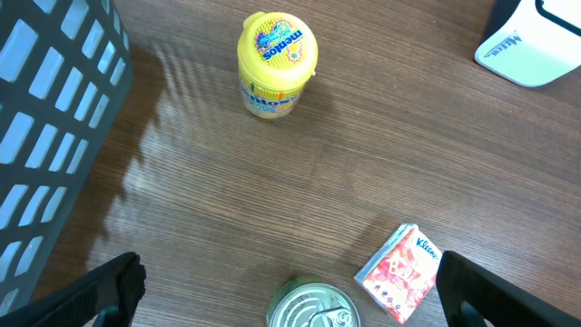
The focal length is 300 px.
(1) If the robot picked up the red packet located at (x=396, y=276), which horizontal direction would it need to carry it to reach the can located at (x=277, y=42)? Format: JSON
Solution: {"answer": "left"}
(2) To be placed on the red packet located at (x=396, y=276), does the can located at (x=277, y=42) have to go down or up in the frame? Format: JSON
Solution: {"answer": "down"}
(3) Does the red packet located at (x=396, y=276) span more than 35 mm in width? Format: JSON
Solution: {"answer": true}
